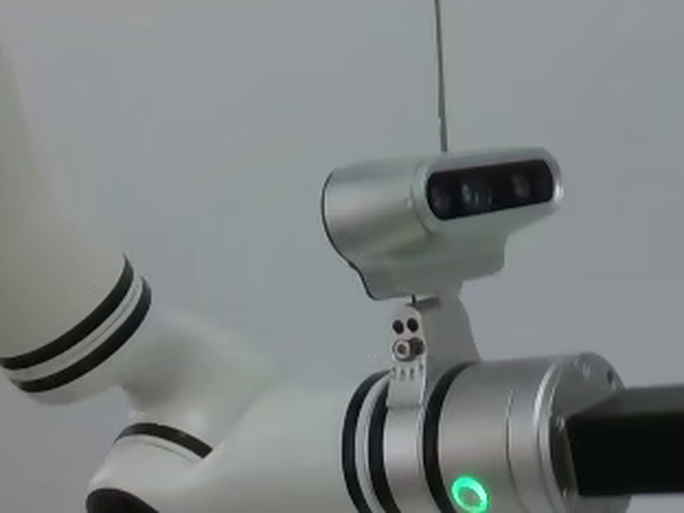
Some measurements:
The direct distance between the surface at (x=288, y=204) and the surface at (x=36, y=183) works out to 327 mm.
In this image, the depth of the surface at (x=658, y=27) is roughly 836 mm.
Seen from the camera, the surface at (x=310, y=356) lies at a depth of 862 mm.
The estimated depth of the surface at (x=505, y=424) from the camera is 499 mm.
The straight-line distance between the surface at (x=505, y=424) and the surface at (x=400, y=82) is 388 mm.
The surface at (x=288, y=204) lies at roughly 855 mm from the camera.
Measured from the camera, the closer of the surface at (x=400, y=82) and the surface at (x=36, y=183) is the surface at (x=36, y=183).
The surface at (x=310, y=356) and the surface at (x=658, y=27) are 309 mm apart.
